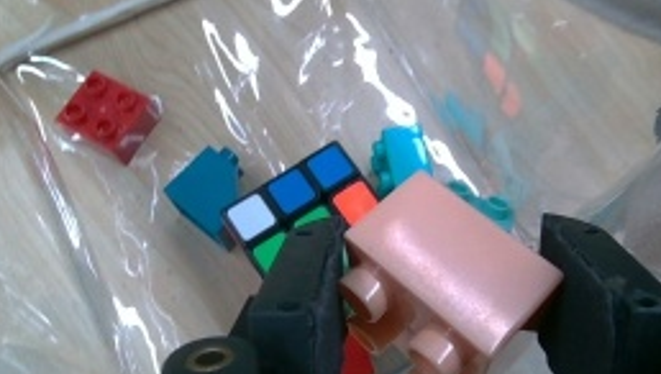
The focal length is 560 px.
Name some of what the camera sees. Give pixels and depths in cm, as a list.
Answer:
- pink brick (449,270): 8.5 cm

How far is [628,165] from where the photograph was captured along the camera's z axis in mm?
292

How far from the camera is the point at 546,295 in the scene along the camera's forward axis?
0.082m

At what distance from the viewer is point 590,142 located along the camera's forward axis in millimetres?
296

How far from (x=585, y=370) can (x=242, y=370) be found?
1.89 inches

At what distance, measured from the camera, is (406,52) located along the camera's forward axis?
0.314m

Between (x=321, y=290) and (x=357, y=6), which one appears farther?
(x=357, y=6)

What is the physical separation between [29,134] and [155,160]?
62mm

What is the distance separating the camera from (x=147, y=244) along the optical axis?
275 millimetres

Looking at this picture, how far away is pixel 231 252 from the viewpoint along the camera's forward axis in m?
0.274

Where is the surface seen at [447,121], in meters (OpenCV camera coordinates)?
(0.063, -0.035, 0.300)

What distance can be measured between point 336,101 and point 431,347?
23.3 centimetres

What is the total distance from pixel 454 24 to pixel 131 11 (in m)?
0.176

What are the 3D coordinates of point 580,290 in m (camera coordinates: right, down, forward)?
(0.036, 0.015, 0.077)

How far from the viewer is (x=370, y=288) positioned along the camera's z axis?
8.9 cm

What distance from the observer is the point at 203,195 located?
0.821 feet

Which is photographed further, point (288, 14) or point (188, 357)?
point (288, 14)

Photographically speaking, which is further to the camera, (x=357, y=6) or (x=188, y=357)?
(x=357, y=6)
